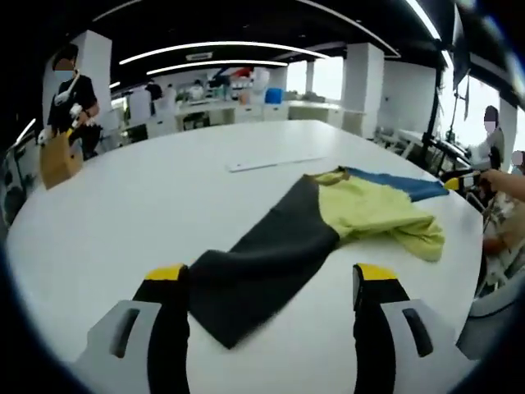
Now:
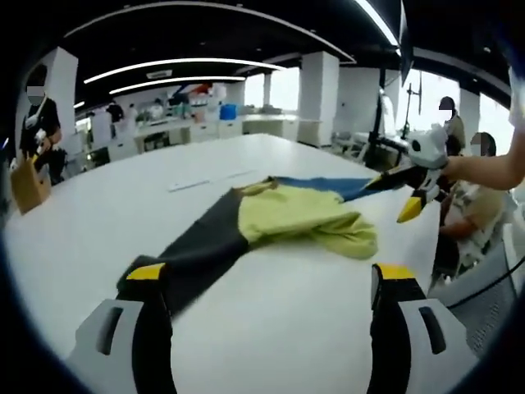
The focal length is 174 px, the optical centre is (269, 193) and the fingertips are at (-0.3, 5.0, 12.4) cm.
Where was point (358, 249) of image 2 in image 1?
[431, 252]
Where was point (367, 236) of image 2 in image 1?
[439, 240]
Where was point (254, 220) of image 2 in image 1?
[341, 213]
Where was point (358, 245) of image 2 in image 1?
[432, 247]
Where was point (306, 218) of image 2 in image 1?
[394, 216]
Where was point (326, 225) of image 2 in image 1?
[409, 225]
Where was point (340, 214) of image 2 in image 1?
[423, 216]
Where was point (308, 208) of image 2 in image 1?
[385, 205]
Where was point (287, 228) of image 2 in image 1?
[375, 226]
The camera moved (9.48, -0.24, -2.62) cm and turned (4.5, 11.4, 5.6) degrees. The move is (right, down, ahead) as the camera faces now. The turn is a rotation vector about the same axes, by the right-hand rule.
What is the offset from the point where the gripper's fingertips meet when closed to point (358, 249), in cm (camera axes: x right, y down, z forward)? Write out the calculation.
Match in image 1: (431, 252)
Lens distortion: too large to triangulate
Depth by eye ~ 25.4 cm
Right of the camera ~ 14.8 cm
Down from the camera ~ 9.4 cm
From the fingertips = (right, down, depth) - fingertips = (14.8, 9.4, 25.4) - (-0.3, 5.0, 12.4) = (15.1, 4.4, 13.0) cm
Would closing now pinch that exact spot? no
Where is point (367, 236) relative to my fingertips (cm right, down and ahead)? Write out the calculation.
Match in image 1: (439, 240)
Lens distortion: too large to triangulate
Depth by eye ~ 25.9 cm
Right of the camera ~ 16.9 cm
Down from the camera ~ 7.5 cm
From the fingertips = (right, down, depth) - fingertips = (16.9, 7.5, 25.9) - (-0.3, 5.0, 12.4) = (17.2, 2.5, 13.5) cm
Would closing now pinch that exact spot? no
